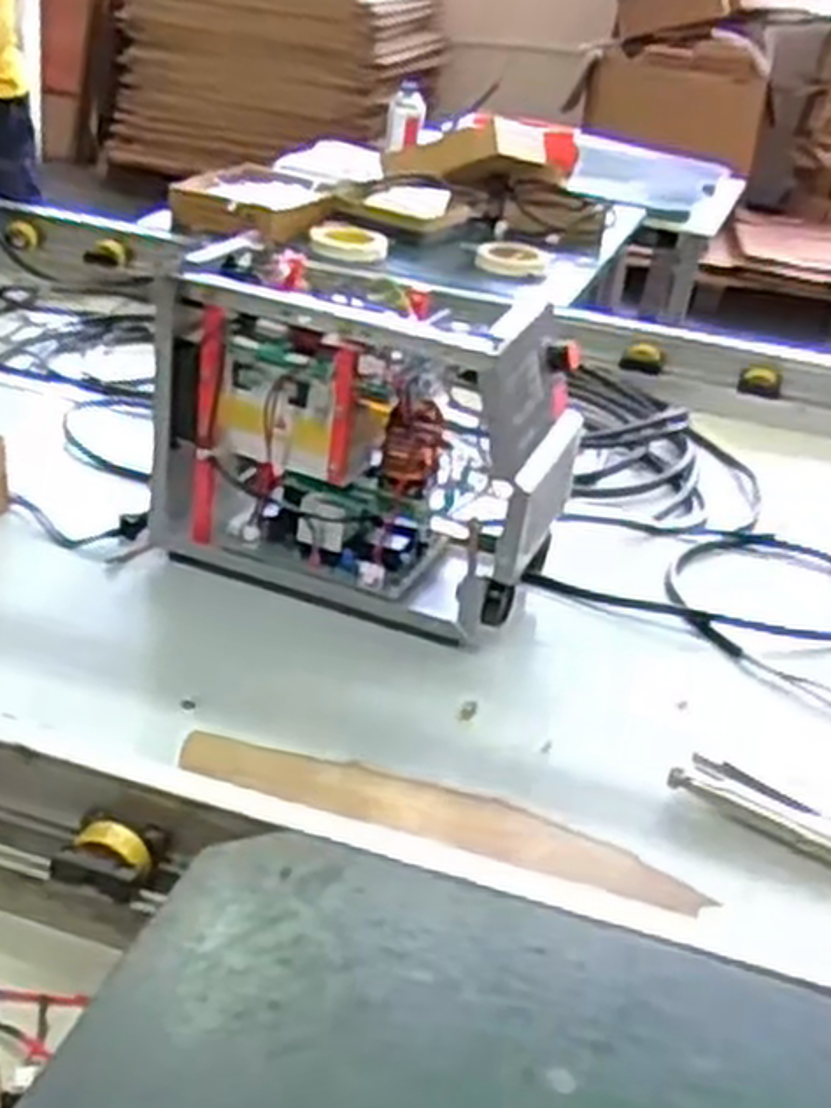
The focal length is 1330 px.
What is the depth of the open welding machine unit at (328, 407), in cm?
99.5
